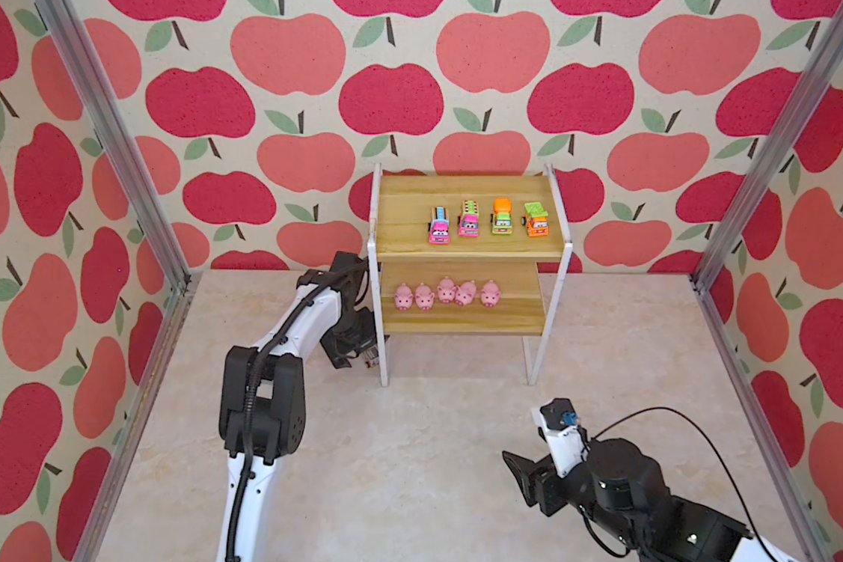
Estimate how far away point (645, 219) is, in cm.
117.3
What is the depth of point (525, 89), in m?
0.967
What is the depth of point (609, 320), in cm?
115.7
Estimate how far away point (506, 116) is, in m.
0.999
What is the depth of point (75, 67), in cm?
87.8
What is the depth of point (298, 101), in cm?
97.0
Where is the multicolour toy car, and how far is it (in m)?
(535, 219), 0.812 m
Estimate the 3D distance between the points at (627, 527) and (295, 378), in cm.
40.7
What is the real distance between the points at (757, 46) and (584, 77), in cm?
27.1
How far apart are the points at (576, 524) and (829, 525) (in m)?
0.424
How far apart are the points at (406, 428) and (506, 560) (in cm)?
27.8
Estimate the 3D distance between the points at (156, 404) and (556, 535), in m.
0.759
